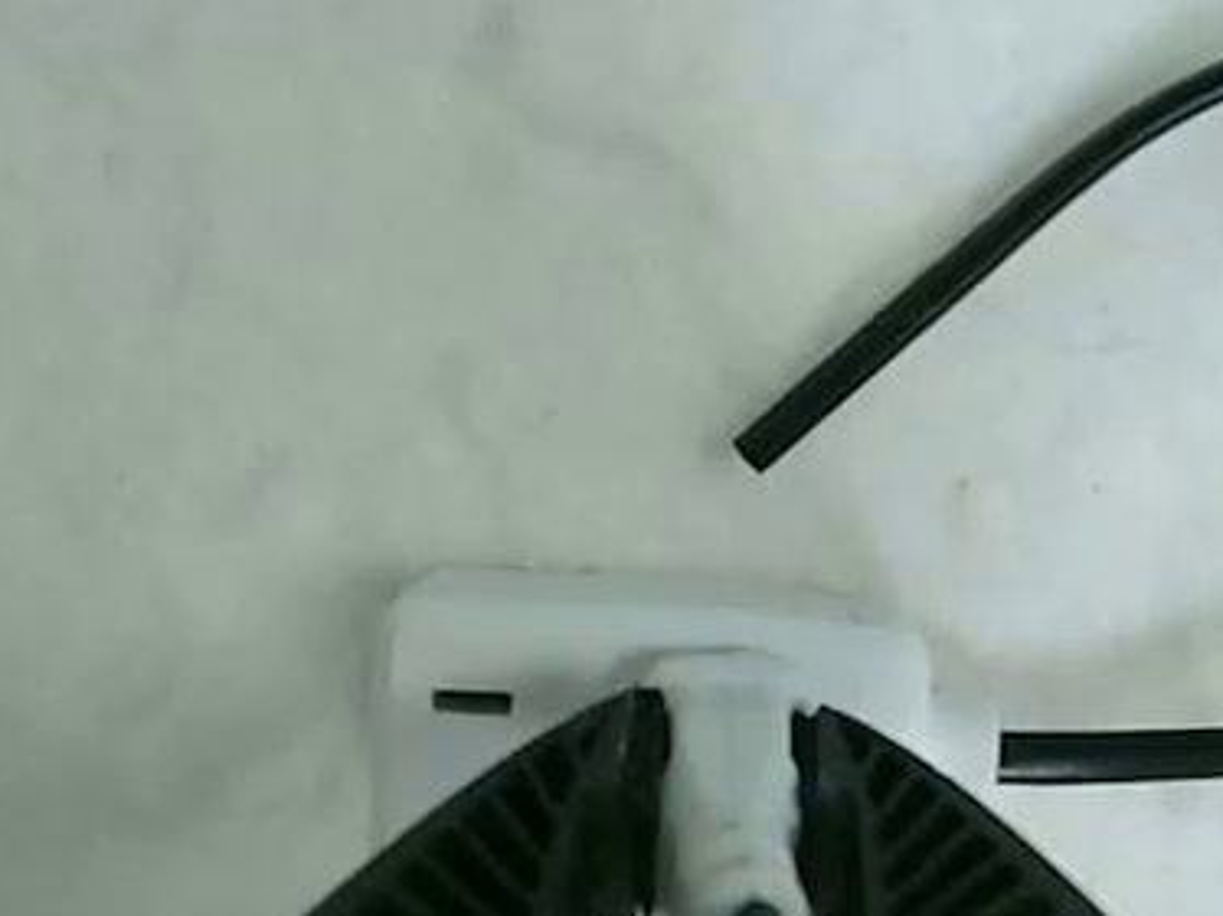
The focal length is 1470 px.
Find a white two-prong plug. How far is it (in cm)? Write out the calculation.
Position in the image: (721, 829)
Opposite edges: (657, 839), (794, 830)
Span in the image = √((794 - 657)² + (839 - 830)²) = 137 px
True span ≈ 1.2 cm
Distance = focal length · true span / span in the image = 1470 · 1.2 / 137 = 12.9 cm
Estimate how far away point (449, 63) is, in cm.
14.3
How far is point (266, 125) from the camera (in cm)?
14.4
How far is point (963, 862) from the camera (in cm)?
11.2
